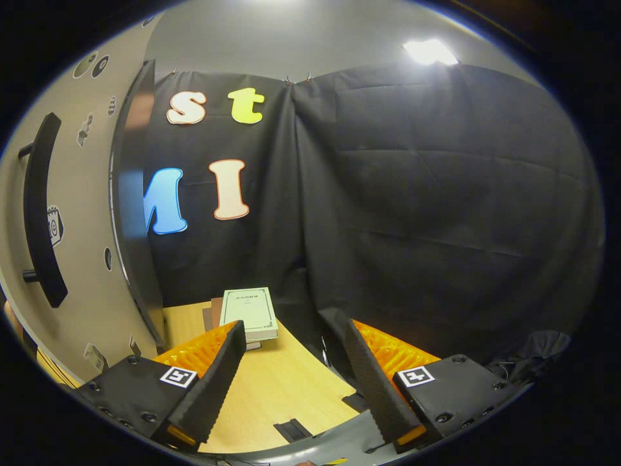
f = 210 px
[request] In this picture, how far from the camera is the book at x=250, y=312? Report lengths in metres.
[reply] I'd estimate 0.508 m.
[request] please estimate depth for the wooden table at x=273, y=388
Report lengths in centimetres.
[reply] I'd say 32.5 cm.
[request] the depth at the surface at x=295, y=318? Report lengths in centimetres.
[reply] I'd estimate 82.4 cm.
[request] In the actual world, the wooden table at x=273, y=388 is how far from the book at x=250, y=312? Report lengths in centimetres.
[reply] Best guess: 24.8 cm.
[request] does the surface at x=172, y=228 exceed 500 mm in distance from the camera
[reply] yes
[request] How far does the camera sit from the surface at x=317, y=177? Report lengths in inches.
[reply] It's roughly 31.2 in from the lens.
